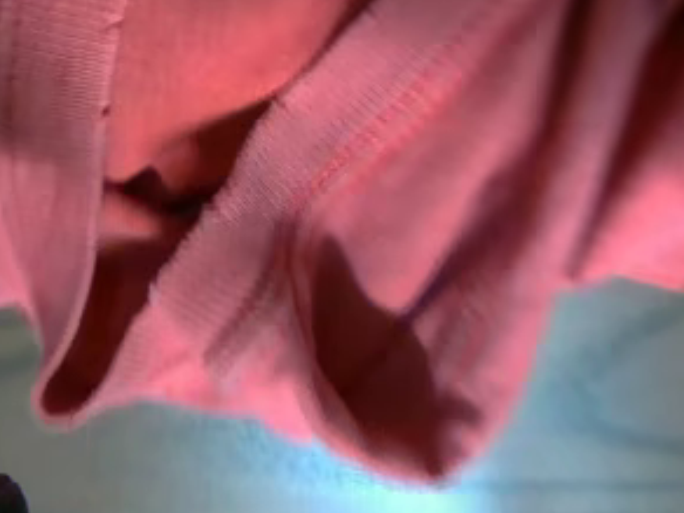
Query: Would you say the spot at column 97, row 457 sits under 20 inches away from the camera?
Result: yep
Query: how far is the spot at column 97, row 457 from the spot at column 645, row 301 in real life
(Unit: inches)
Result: 6.4
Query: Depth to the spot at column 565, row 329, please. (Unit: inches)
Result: 8.1
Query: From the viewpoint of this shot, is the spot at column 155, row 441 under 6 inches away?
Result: nope
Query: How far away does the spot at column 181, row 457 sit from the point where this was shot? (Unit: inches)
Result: 8.9
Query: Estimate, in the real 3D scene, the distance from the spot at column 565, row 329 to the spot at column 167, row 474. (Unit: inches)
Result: 4.9
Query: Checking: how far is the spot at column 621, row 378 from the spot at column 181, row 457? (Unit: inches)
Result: 5.1
